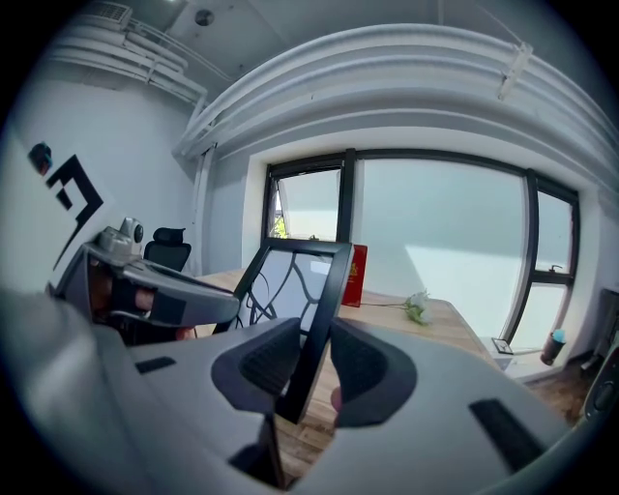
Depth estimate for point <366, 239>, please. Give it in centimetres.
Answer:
117.4 cm, roughly.
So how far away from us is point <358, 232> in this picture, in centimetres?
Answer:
Point <358, 232> sits about 119.5 cm away.
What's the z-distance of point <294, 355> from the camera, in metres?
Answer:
It's 0.096 m away.
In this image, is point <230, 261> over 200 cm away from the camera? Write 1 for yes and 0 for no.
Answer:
0
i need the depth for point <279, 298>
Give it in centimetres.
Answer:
12.8 cm from the camera.
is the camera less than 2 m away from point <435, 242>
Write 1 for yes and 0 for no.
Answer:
1
